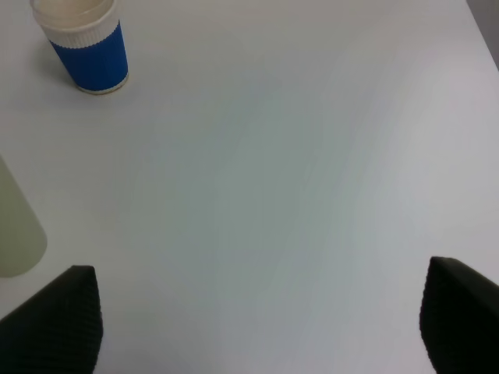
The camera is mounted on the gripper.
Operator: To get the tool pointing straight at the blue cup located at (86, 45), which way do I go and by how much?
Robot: Go 149 millimetres to the left and 31 millimetres up.
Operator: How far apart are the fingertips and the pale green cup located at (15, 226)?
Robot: About 281 millimetres.
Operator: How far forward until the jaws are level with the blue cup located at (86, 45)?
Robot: 345 millimetres.
